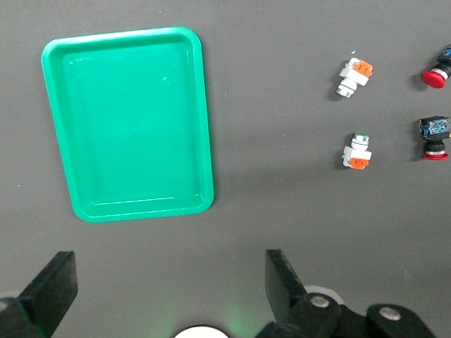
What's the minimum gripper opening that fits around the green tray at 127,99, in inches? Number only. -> 10.4
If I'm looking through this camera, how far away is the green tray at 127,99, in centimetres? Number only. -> 57.6
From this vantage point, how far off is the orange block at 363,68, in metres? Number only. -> 0.540
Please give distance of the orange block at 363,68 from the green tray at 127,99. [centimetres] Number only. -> 40.6
